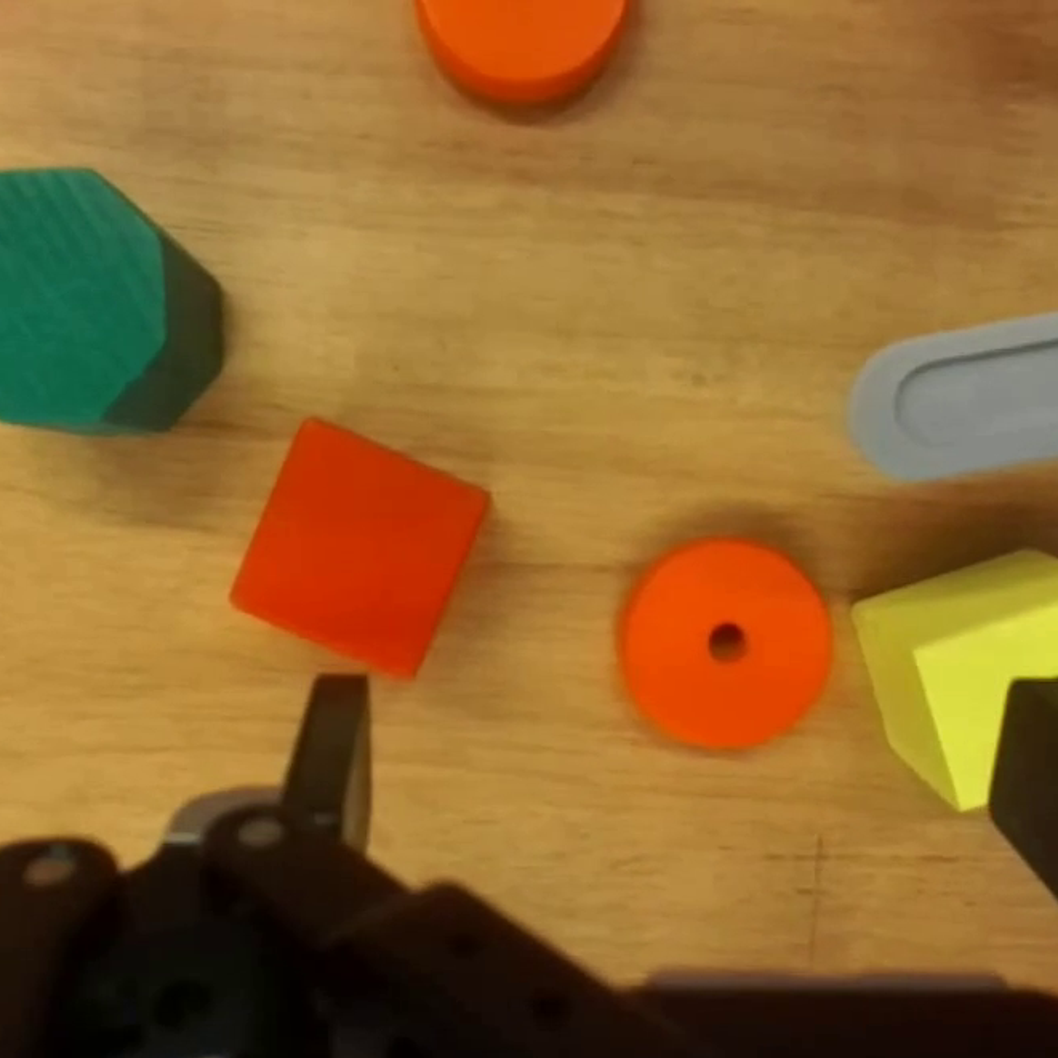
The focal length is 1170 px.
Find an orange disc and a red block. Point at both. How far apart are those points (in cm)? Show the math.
Orange disc: at (722, 621), depth: about 20.1 cm
Red block: at (367, 525), depth: about 18.2 cm
Offset in the image plane: about 6.1 cm
Depth offset = 20.1 - 18.2 = 1.9 cm
Straight-line distance = sqrt(offset in the image plane^2 + depth offset^2) = sqrt(6.1^2 + 1.9^2) = 6.4 cm
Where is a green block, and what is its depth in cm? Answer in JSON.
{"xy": [68, 301], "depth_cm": 17.1}
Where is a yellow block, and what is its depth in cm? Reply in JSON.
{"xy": [1021, 618], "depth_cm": 18.3}
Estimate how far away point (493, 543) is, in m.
0.211
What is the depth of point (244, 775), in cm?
21.4
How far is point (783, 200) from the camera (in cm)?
20.7
